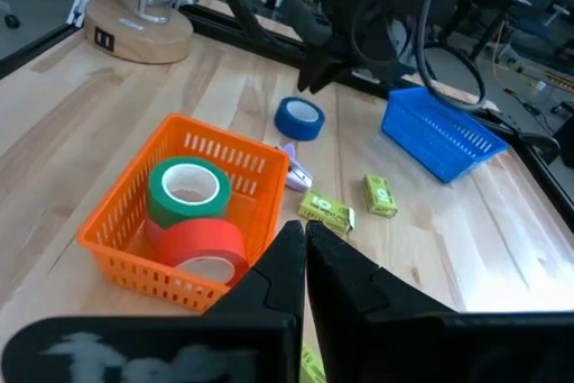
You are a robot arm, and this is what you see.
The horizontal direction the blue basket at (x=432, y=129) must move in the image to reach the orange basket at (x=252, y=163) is left.
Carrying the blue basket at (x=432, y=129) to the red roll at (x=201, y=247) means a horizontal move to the left in the frame.
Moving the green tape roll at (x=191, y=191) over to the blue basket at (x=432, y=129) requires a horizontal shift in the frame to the right.
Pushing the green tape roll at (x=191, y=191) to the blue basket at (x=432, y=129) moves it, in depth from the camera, farther
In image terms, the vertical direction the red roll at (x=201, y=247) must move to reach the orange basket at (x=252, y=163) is up.
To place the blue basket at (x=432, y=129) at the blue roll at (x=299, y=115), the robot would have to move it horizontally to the left in the image.
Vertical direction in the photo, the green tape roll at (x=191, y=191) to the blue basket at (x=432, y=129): up.
